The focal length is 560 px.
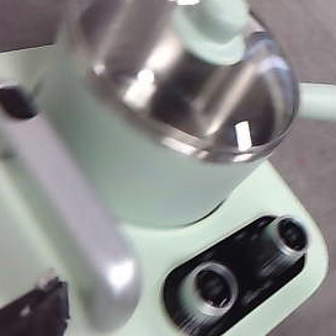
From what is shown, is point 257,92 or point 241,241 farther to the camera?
point 241,241

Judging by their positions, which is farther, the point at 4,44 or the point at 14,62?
the point at 4,44

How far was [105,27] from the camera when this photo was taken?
13.77 inches

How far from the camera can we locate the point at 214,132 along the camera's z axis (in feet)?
1.123

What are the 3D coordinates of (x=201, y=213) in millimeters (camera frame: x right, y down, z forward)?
(23, 32, 394)

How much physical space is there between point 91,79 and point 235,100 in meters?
0.096

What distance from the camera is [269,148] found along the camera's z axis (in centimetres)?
35.0

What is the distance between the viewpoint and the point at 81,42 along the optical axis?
329 mm

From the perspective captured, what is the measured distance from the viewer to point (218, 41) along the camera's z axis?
0.349 m

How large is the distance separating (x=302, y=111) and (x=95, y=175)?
0.585 feet

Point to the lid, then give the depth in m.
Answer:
(179, 62), 0.352 m

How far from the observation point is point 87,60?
12.69 inches

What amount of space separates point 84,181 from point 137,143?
0.043 m

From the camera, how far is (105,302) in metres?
0.279

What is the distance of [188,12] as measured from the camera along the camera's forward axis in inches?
13.89

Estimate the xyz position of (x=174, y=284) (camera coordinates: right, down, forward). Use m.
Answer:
(0.004, 0.074, 0.357)

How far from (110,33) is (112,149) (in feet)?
0.237

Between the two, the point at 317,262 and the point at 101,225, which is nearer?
the point at 101,225
